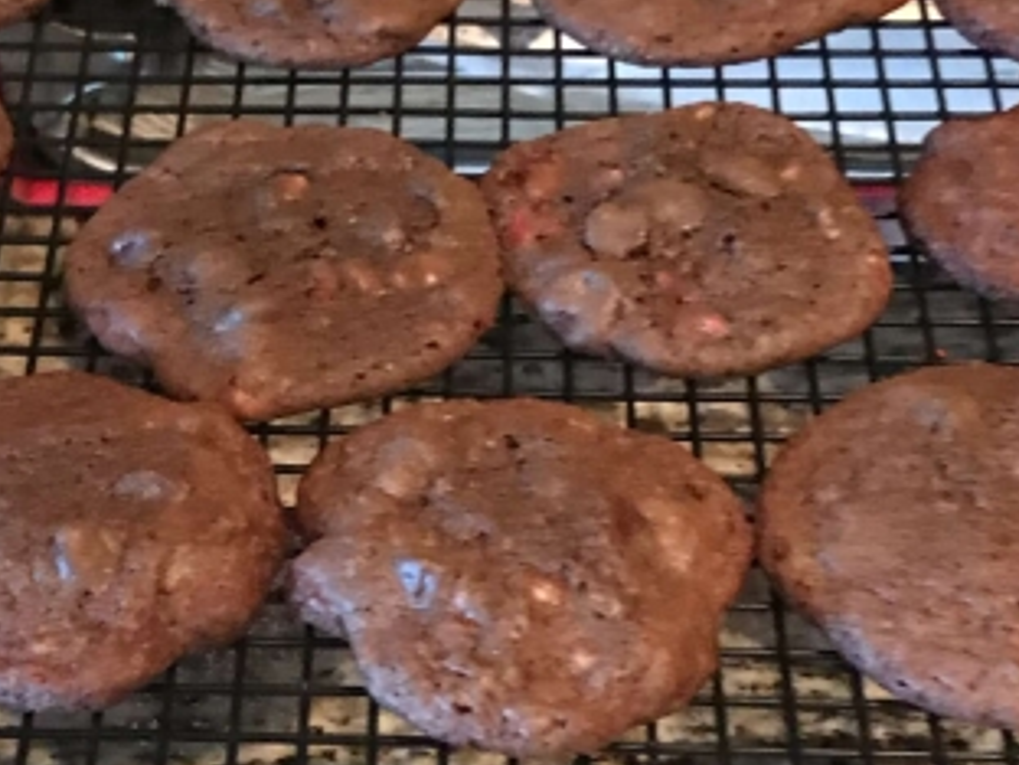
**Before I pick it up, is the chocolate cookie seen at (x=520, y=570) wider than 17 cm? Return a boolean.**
False

